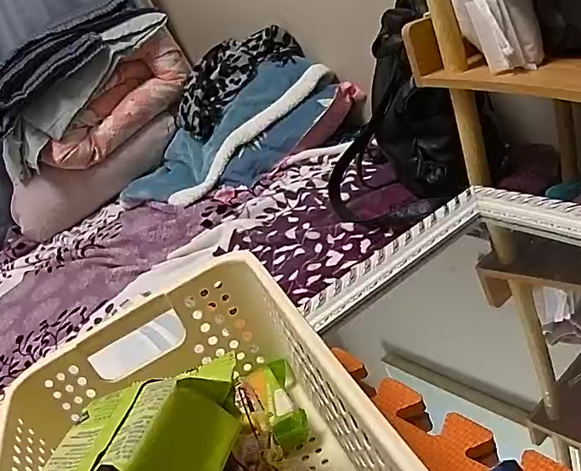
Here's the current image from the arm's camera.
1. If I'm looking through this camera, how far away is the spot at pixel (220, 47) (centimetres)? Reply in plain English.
From the lens, the spot at pixel (220, 47) is about 129.4 centimetres away.
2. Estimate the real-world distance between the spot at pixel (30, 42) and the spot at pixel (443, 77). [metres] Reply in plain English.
Straight-line distance, the spot at pixel (30, 42) to the spot at pixel (443, 77): 1.127 metres.
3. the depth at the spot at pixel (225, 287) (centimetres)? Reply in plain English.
The distance between the lens and the spot at pixel (225, 287) is 34.6 centimetres.
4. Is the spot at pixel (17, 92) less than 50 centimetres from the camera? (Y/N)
N
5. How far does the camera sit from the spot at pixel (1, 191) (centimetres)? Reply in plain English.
The spot at pixel (1, 191) is at a depth of 155.7 centimetres.
